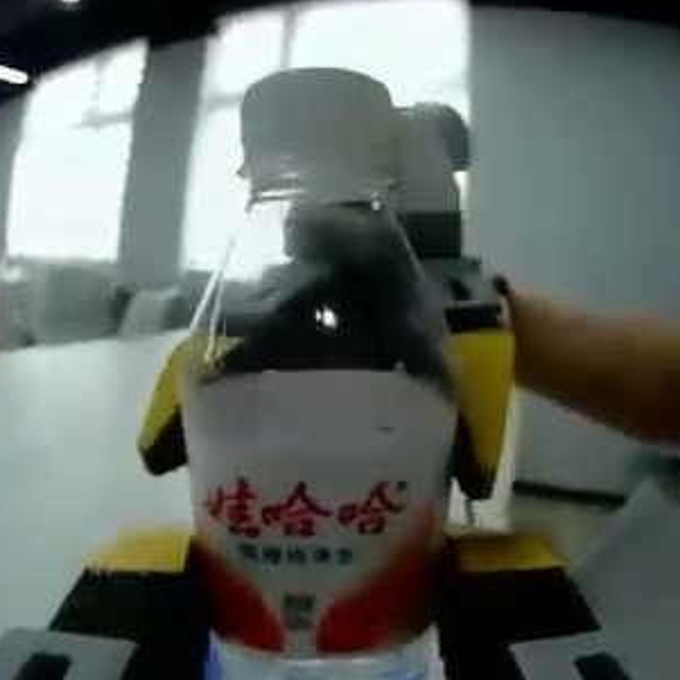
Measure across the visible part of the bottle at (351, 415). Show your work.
Real size ≈ 4.8 cm
Edges: (186, 432), (456, 405)
Size in pixels = √((456 - 186)² + (432 - 405)²) = 271 px
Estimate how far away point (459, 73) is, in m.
2.20
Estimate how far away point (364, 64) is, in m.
2.42
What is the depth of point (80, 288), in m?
2.43
